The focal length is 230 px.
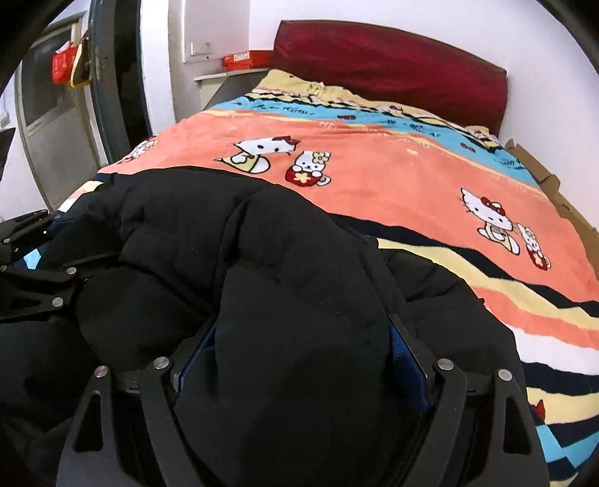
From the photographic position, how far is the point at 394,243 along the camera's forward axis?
0.970 ft

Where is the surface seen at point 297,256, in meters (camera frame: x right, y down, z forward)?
(-0.003, 0.000, 0.110)

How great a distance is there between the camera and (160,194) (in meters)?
0.134

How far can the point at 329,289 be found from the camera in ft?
0.341

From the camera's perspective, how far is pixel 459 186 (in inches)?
17.88

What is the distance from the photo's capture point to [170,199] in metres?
0.132

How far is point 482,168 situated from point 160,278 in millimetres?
897

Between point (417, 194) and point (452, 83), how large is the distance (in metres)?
1.129

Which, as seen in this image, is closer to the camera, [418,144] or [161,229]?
[161,229]

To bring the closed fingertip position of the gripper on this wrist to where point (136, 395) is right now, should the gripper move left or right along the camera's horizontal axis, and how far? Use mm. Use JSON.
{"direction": "left", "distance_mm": 59}

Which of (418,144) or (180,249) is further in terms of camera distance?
(418,144)

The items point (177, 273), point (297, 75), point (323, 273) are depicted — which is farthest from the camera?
point (297, 75)

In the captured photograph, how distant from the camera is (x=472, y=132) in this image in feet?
2.746

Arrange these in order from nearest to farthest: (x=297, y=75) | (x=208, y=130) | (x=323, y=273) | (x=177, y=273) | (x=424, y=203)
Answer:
(x=323, y=273) → (x=177, y=273) → (x=424, y=203) → (x=208, y=130) → (x=297, y=75)

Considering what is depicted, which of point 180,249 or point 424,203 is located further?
point 424,203

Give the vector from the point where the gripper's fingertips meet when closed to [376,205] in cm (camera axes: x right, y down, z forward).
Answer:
(11.5, -11.8, 22.4)

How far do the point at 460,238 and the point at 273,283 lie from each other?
33.3 centimetres

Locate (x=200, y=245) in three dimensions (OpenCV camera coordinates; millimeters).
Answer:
(-61, -6, 127)

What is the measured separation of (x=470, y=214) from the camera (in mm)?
370

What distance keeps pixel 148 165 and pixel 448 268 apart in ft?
1.971

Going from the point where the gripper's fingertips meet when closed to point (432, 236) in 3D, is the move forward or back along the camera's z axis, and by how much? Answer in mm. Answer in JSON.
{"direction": "forward", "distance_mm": 175}

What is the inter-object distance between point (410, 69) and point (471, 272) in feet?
4.168

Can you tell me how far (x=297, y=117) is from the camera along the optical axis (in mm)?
742

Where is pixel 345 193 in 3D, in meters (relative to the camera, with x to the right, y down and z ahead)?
(0.070, -0.106, 0.380)

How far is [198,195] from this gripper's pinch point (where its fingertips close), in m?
0.100

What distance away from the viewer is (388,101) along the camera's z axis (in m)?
1.036

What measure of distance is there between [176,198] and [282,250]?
83 mm
